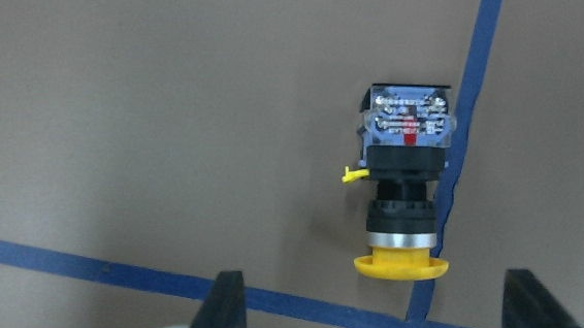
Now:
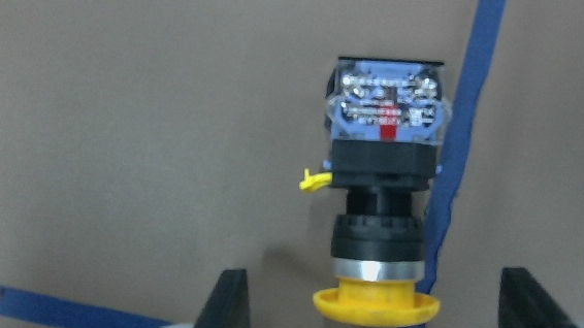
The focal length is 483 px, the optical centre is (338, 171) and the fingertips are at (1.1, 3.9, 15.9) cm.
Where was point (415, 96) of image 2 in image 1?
[429, 111]
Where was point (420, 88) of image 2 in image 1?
[433, 105]
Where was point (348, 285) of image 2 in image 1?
[380, 251]
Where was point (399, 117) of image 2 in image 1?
[418, 127]
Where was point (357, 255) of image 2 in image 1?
[387, 230]
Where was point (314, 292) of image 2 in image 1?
[354, 257]
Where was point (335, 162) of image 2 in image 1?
[371, 162]
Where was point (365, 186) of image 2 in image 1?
[393, 179]
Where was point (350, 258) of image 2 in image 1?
[381, 232]
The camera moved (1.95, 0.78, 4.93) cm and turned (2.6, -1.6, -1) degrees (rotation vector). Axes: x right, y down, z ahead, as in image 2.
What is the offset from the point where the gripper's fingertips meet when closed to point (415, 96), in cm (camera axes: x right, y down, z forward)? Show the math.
In image 1: (429, 111)
Lens distortion: small
With the camera's turn undone = (429, 111) rotated by (-2.6, 1.6, 1) degrees = (443, 135)
Disparity in y = 135 − 96 = 39 px
Pixels from centre = 135 − 171 = -36 px
Depth = (focal length × move down − pixels from centre × move ahead) / disparity = (483 × 0.78 − (-36) × 4.93) / 39 = (376.74 − (-177.48)) / 39 = 554.22 / 39 = 14.2 cm
Right of the camera = (x − centre x) × depth / focal length = (415 − 338) × 14.2 / 483 = 2.3 cm
Down from the camera = (y − centre y) × depth / focal length = (96 − 171) × 14.2 / 483 = -2.2 cm
Offset = (right, down, depth) − fingertips = (2.3, -2.2, 14.2) − (1.1, 3.9, 15.9) = (1.2, -6.1, -1.7) cm
Between the fingers? no
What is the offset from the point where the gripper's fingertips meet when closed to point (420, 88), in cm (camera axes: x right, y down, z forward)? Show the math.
In image 1: (433, 105)
Lens distortion: small
With the camera's turn undone = (433, 105) rotated by (-2.6, 1.6, 1) degrees = (448, 129)
Disparity in y = 129 − 88 = 41 px
Pixels from centre = 129 − 171 = -42 px
Depth = (focal length × move down − pixels from centre × move ahead) / disparity = (483 × 0.78 − (-42) × 4.93) / 41 = (376.74 − (-207.06)) / 41 = 583.8 / 41 = 14.2 cm
Right of the camera = (x − centre x) × depth / focal length = (420 − 338) × 14.2 / 483 = 2.4 cm
Down from the camera = (y − centre y) × depth / focal length = (88 − 171) × 14.2 / 483 = -2.4 cm
Offset = (right, down, depth) − fingertips = (2.4, -2.4, 14.2) − (1.1, 3.9, 15.9) = (1.3, -6.3, -1.7) cm
Between the fingers? no
